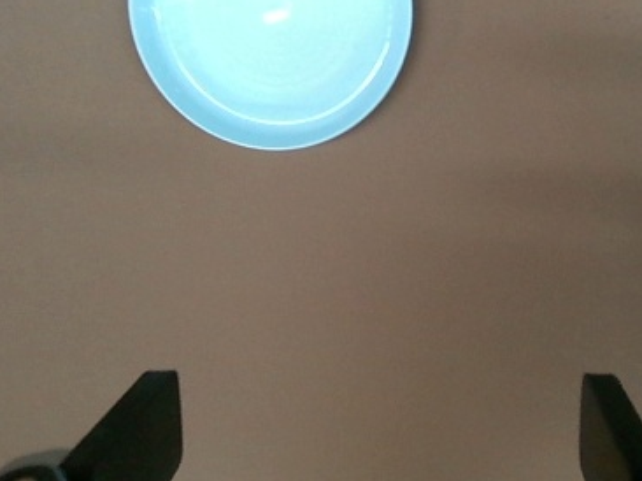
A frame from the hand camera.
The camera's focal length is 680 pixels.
How much more must the gripper move forward for its fingers to be level with the blue plate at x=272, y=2? Round it. Tell me briefly.
30 cm along the approach axis.
How big is the sideways gap from the hand to the blue plate, and which way? Round it. Tell me briefly.
9 cm to the left, more or less.
Looking at the wrist camera feed, what's the up/down separation between the blue plate and the gripper's pointing line? Round it. Answer in a sentence.
Nudge it 14 cm up.
